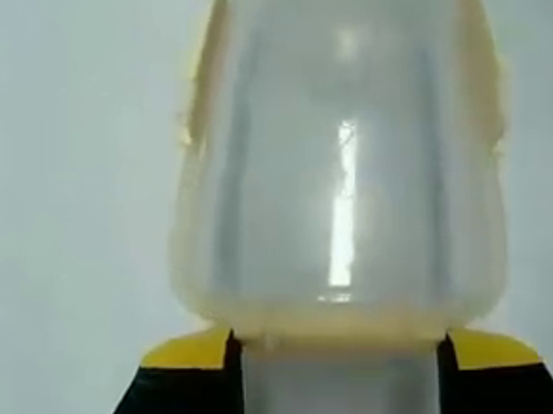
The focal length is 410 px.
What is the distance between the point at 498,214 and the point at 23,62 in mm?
334

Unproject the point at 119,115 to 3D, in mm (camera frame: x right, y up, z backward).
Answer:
(-96, 51, -226)

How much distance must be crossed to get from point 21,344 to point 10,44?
22.7cm

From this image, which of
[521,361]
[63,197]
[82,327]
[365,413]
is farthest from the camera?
[63,197]

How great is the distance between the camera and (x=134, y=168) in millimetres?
215

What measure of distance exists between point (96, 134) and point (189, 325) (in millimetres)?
123

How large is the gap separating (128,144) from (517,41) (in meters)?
0.25

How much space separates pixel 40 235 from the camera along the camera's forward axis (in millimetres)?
211

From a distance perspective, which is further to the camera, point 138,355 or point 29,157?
point 29,157

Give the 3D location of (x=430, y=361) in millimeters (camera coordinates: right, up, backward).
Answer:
(67, -74, -168)

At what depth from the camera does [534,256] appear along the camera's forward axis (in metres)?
0.17

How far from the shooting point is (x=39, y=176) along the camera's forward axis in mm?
222

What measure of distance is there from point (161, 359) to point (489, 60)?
0.744ft

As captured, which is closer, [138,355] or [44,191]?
[138,355]

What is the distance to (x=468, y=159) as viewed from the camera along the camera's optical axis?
19.0cm

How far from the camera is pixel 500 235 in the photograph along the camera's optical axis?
7.05 inches

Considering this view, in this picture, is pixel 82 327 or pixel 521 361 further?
pixel 82 327

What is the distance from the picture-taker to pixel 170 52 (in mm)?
234

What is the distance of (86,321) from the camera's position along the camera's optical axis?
195 millimetres

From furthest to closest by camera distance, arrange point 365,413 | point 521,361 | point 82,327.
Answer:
point 82,327 → point 365,413 → point 521,361

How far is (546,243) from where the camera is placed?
0.577ft

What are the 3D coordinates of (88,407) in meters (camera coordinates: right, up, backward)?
(-0.103, -0.110, -0.182)

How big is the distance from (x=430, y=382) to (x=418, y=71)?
0.537 ft
